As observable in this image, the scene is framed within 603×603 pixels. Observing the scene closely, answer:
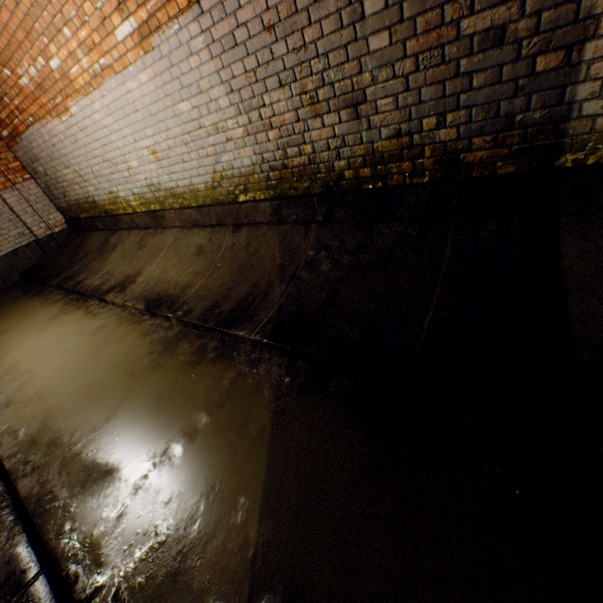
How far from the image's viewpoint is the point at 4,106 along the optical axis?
516 cm

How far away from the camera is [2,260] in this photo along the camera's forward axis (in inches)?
257

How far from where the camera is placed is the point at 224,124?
3.07m

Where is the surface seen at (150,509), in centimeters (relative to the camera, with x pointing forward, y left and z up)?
(171, 86, -117)

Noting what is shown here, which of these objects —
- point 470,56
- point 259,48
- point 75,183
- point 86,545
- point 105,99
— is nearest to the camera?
point 86,545

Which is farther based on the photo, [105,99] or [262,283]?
[105,99]

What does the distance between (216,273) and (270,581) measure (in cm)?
279

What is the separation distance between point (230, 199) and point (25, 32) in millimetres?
3147

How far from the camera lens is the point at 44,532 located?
1.78m

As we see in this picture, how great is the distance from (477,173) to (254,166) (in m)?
2.10

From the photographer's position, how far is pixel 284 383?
7.02 feet

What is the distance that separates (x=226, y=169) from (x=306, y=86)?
138cm

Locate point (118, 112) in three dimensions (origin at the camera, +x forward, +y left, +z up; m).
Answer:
(3.79, 2.30, 2.37)

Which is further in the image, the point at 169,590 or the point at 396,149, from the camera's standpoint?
the point at 396,149

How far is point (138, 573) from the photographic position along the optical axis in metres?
1.47

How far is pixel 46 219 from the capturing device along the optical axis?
6754mm

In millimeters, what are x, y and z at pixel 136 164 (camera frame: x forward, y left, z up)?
(4293, 2354, 1952)

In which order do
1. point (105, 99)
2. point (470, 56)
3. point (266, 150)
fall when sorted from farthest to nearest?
point (105, 99) > point (266, 150) > point (470, 56)

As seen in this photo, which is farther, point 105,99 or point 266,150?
point 105,99

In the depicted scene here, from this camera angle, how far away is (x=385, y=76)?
2.10m

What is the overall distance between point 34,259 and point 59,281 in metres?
2.52

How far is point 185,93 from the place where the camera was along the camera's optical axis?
3072 millimetres

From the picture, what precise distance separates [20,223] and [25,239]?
1.16ft
